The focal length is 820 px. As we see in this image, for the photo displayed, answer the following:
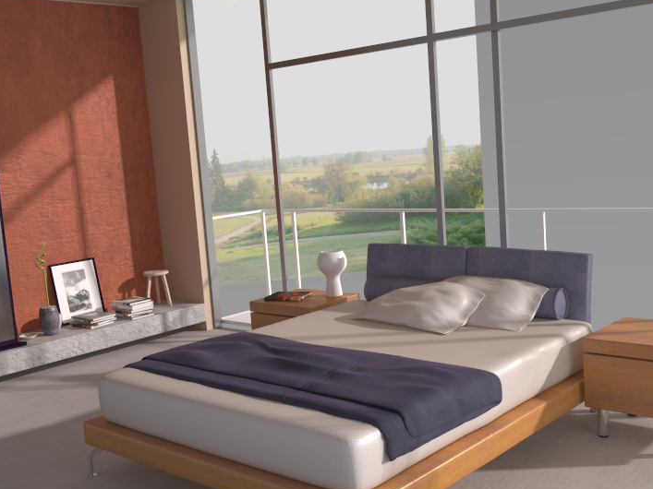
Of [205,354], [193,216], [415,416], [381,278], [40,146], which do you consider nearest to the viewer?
[415,416]

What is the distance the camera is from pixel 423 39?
5.98m

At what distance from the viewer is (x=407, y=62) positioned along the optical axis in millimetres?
25011

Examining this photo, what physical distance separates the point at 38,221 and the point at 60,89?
3.98ft

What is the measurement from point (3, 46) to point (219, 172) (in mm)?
17603

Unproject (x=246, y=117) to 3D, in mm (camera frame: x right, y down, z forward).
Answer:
(-2397, -3785, 24437)

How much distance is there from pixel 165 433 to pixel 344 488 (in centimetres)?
114

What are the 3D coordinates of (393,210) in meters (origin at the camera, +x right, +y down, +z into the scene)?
(0.60, -0.30, 7.29)

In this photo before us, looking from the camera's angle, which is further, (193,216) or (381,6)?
(381,6)

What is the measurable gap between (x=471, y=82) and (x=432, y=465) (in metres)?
23.0

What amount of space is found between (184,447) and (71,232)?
4.02 m

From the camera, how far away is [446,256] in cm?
555

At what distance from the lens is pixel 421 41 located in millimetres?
5994

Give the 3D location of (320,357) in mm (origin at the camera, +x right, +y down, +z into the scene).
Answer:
(-34, 587, 4236)

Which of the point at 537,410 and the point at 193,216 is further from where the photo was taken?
the point at 193,216

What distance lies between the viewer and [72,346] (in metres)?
6.81

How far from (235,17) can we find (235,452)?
863 inches

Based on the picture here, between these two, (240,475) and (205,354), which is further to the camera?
(205,354)

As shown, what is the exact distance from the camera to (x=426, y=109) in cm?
2525

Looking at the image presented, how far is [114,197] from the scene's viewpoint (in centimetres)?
775

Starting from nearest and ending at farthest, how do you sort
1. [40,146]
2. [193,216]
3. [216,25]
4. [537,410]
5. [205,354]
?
[537,410]
[205,354]
[40,146]
[193,216]
[216,25]

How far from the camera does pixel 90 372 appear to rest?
665cm

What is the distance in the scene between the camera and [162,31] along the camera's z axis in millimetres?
7720
